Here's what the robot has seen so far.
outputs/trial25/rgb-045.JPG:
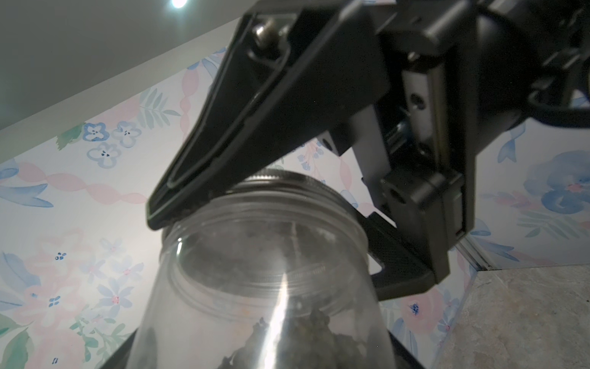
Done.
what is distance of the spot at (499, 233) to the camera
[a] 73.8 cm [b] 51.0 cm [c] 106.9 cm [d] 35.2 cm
[a]
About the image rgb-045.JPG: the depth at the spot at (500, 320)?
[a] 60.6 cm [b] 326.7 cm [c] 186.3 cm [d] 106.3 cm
[a]
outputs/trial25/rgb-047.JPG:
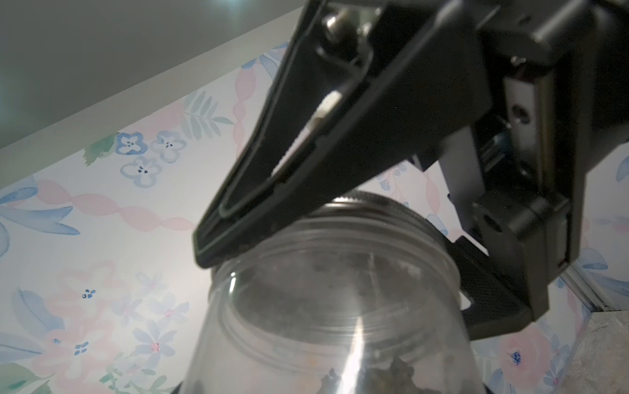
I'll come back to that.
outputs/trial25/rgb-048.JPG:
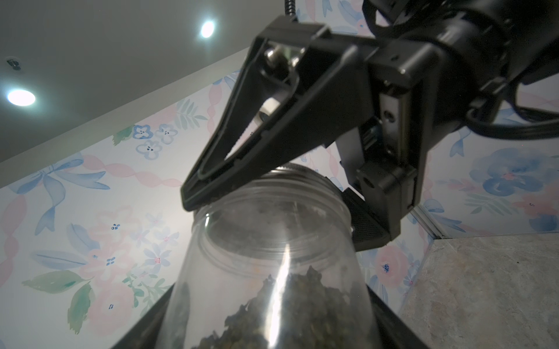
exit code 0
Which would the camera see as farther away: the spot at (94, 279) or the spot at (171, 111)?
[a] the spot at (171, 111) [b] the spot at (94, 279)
[a]
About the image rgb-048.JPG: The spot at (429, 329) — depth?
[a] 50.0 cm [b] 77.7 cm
[a]
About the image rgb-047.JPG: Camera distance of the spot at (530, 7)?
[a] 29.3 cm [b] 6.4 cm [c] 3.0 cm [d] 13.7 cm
[b]
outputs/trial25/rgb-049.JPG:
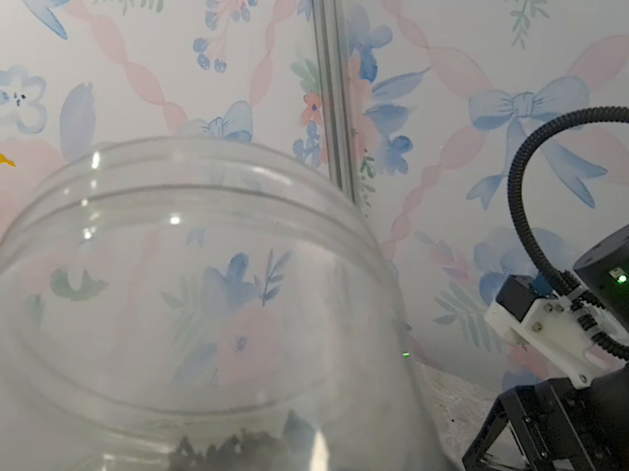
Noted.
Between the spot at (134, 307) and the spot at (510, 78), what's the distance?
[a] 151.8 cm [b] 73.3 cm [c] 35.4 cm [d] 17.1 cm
[b]
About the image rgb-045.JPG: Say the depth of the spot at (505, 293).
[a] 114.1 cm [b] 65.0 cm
[b]
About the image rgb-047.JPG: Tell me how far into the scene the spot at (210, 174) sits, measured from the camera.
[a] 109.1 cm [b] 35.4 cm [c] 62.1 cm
[c]
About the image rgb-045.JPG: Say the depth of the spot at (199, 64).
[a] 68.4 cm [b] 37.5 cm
[a]
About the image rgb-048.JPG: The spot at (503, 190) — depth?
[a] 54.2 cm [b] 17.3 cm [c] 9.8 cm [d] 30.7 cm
[a]
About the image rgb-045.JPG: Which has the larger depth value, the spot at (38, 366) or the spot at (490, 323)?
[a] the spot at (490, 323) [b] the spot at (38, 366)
[a]
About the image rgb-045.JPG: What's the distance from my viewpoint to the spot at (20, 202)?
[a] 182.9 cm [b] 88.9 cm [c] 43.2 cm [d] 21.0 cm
[c]
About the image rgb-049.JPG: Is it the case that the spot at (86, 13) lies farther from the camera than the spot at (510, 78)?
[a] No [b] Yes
[a]
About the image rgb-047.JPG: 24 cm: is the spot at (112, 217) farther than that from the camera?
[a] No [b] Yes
[b]
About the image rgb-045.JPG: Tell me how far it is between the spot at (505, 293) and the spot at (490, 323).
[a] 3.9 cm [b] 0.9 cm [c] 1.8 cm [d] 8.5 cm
[d]
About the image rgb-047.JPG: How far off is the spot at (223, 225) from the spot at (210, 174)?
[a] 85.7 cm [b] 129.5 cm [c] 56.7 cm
[c]
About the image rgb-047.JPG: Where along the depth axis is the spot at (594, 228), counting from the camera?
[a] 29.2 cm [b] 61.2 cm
[b]
